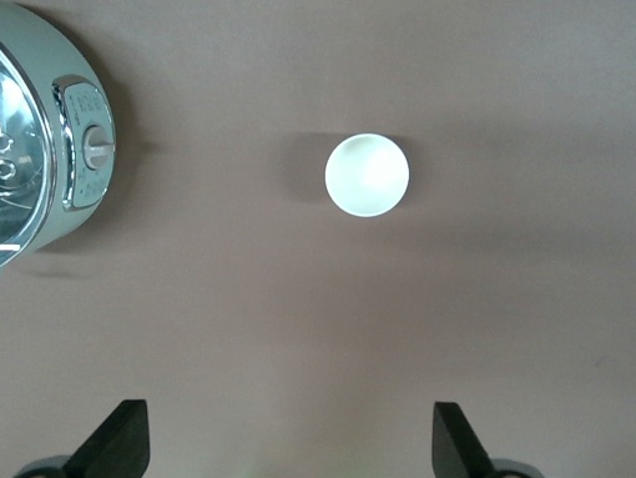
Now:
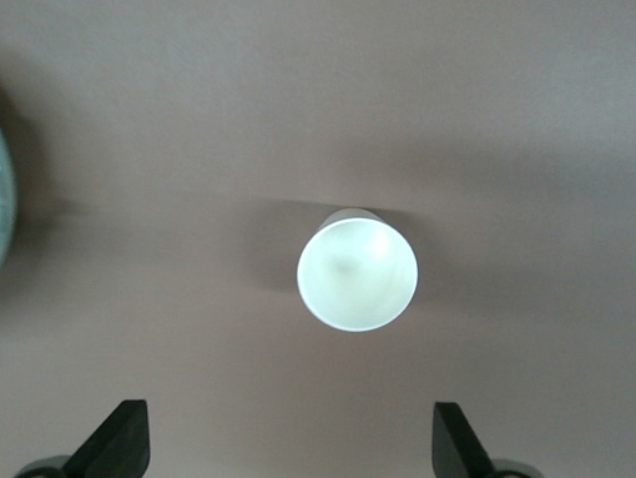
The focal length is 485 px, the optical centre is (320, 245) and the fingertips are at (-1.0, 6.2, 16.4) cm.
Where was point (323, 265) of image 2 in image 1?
[340, 169]
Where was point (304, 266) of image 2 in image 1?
[327, 170]
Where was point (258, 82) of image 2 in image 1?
[288, 45]
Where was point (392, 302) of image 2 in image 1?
[392, 194]
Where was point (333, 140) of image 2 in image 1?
[345, 85]
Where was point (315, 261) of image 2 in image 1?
[334, 166]
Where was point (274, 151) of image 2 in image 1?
[301, 96]
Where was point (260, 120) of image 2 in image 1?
[290, 73]
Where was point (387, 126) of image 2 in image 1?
[384, 73]
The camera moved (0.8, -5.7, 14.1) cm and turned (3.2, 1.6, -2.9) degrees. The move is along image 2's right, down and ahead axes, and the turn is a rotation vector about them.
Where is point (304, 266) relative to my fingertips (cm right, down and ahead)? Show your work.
Same point in image 1: (327, 170)
Lens distortion: small
Without the rotation = (327, 170) rotated by (-3.2, -1.6, 2.9) degrees = (317, 198)
Shift in y = 198 - 266 = -68 px
Pixels from centre = 198 - 245 = -47 px
Depth = (focal length * move down - pixels from centre * move ahead) / shift = (485 * (-5.7) - (-47) * 14.1) / (-68) = (-2764.5 - (-662.7)) / (-68) = -2101.8 / (-68) = 30.9 cm
Right of the camera = (x - centre x) * depth / focal length = (304 - 320) * 30.9 / 485 = -1.0 cm
Down from the camera = (y - centre y) * depth / focal length = (266 - 245) * 30.9 / 485 = 1.3 cm
Offset = (right, down, depth) - fingertips = (-1.0, 1.3, 30.9) - (-1.0, 6.2, 16.4) = (0.0, -4.9, 14.5) cm
Between the fingers? no
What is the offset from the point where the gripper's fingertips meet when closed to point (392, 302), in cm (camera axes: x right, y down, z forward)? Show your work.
Same point in image 1: (392, 194)
Lens distortion: small
Without the rotation = (392, 194) rotated by (-3.2, -1.6, 2.9) degrees = (380, 225)
Shift in y = 225 - 302 = -77 px
Pixels from centre = 225 - 245 = -20 px
Depth = (focal length * move down - pixels from centre * move ahead) / shift = (485 * (-5.7) - (-20) * 14.1) / (-77) = (-2764.5 - (-282)) / (-77) = -2482.5 / (-77) = 32.2 cm
Right of the camera = (x - centre x) * depth / focal length = (392 - 320) * 32.2 / 485 = 4.8 cm
Down from the camera = (y - centre y) * depth / focal length = (302 - 245) * 32.2 / 485 = 3.8 cm
Offset = (right, down, depth) - fingertips = (4.8, 3.8, 32.2) - (-1.0, 6.2, 16.4) = (5.8, -2.4, 15.8) cm
Between the fingers? no
